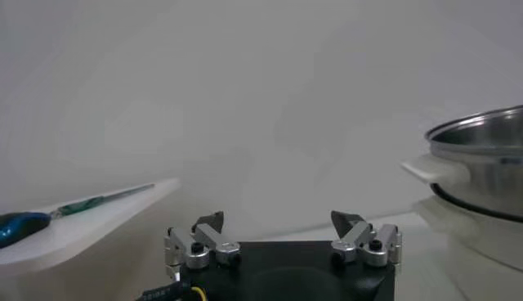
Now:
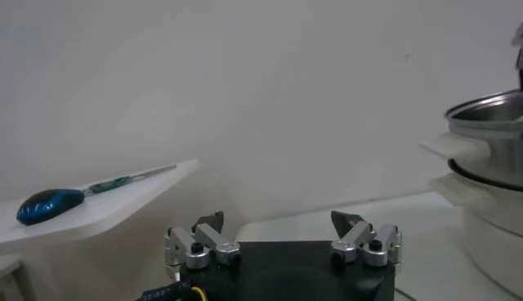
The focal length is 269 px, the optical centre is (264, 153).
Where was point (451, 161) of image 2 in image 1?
[434, 185]
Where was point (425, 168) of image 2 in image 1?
[410, 188]
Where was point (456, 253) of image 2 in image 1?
[442, 278]
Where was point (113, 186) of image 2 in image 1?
[85, 208]
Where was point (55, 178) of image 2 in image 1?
[28, 197]
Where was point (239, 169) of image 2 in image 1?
[222, 188]
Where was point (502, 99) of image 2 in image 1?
[481, 119]
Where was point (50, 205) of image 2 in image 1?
[7, 231]
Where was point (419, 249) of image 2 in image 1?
[404, 273]
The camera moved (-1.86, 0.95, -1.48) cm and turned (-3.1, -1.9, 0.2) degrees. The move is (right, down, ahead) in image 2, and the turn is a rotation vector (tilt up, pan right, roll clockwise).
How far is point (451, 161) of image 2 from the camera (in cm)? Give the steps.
In image 1: (434, 185)
Lens distortion: small
With the camera's turn undone = (434, 185) rotated by (3.1, 1.9, -0.2) degrees = (446, 170)
Parallax in y = 170 - 161 = 9 px, too small to triangulate
Depth by eye ≈ 36.4 cm
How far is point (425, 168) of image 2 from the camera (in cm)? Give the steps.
In image 1: (410, 188)
Lens distortion: small
With the camera's turn undone = (410, 188) rotated by (3.1, 1.9, -0.2) degrees = (421, 173)
Parallax in y = 173 - 168 = 5 px, too small to triangulate
Depth by eye ≈ 63.4 cm
